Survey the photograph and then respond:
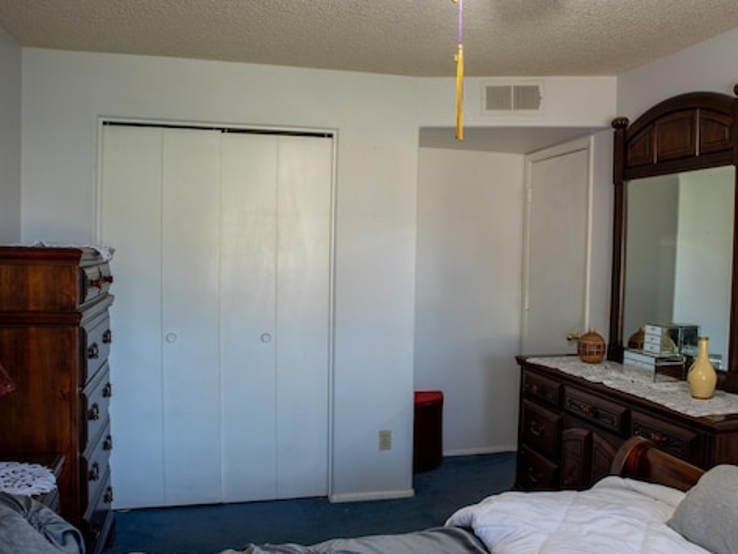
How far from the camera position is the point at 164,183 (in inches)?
133

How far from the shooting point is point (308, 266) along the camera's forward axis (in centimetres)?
351

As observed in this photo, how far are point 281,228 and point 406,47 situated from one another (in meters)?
1.19

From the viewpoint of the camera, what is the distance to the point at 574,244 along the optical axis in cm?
368

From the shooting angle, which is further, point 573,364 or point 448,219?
point 448,219

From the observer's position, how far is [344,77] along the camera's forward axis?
3457 mm

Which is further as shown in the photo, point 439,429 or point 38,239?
point 439,429

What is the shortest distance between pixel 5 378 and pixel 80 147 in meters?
1.57

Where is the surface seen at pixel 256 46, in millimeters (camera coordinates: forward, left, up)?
(3078, 547, 1138)

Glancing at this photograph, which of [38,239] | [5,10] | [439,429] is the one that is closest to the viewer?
[5,10]

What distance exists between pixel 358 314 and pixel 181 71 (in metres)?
1.61

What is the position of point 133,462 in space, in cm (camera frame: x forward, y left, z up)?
(339, 126, -100)

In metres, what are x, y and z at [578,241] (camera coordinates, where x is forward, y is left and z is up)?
(3.65, -1.28, 0.22)

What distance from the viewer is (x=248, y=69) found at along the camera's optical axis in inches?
133

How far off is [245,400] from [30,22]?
209cm

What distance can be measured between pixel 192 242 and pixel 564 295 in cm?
224

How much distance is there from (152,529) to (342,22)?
2614mm

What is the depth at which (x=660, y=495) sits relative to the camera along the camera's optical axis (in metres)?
1.61

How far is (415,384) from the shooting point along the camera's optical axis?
4.21m

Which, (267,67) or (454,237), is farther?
(454,237)

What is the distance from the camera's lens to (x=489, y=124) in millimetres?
3461

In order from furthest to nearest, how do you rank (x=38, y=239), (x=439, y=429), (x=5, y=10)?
1. (x=439, y=429)
2. (x=38, y=239)
3. (x=5, y=10)

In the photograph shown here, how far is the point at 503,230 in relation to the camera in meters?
4.26
